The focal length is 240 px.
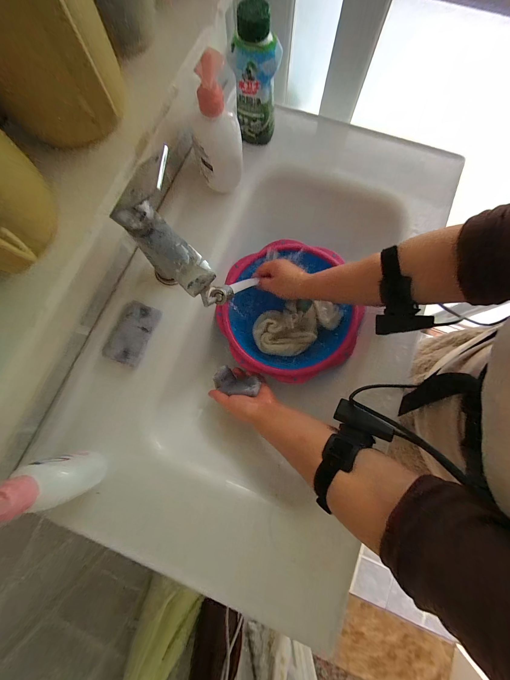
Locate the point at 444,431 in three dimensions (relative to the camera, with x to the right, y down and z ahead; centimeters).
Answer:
(24.4, 11.7, 31.2)

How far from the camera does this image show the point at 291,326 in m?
0.463

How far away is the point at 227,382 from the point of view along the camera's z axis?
0.444m

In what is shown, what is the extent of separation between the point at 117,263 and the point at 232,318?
0.208 m

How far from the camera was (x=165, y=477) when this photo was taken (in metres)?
0.348

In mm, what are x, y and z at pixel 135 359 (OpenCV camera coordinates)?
(-189, 30, 383)

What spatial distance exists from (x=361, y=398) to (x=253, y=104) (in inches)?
20.20

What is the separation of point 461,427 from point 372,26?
0.735 meters

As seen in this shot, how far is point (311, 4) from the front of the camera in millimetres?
457

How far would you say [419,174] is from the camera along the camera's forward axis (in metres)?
0.484

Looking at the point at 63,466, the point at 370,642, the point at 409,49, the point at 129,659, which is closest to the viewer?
the point at 63,466

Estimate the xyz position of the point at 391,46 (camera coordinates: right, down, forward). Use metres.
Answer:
(0.256, -0.549, 0.453)

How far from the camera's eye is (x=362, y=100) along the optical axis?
58.8 centimetres

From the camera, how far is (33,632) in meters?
0.490

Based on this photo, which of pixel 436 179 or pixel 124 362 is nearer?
pixel 124 362

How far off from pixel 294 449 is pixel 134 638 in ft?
2.174

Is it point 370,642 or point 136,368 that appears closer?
point 136,368

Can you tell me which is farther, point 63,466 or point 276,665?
point 276,665

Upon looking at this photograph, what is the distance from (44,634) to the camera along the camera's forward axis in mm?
496

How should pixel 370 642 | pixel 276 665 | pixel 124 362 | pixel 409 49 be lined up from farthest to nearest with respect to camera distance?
pixel 370 642 > pixel 276 665 > pixel 409 49 > pixel 124 362

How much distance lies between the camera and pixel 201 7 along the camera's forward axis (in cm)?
24.6

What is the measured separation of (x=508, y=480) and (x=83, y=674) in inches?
31.67

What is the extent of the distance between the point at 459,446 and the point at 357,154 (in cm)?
53.6
